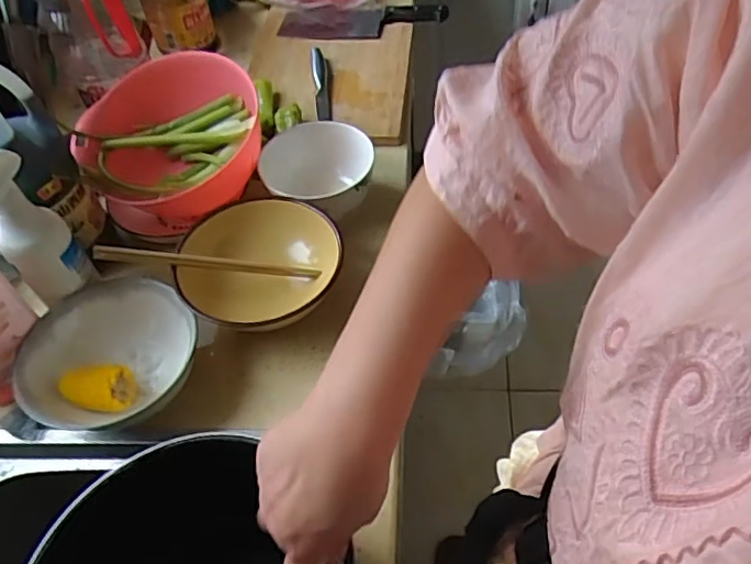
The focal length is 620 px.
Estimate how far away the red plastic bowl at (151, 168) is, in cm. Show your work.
Endpoints: (93, 186), (253, 82)
Physical size: about 23.7 cm
Size in the image = sqrt((253 - 93)^2 + (186 - 82)^2) = 191 px
Distance = focal length * physical size / size in the image = 620 * 23.7 / 191 = 76.9 cm
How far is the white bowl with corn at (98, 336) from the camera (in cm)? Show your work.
Endpoints: (18, 352), (195, 352)
Physical size: about 18.0 cm
Size in the image = 195 - 18 = 177 px
Distance = focal length * physical size / size in the image = 620 * 18.0 / 177 = 63.1 cm
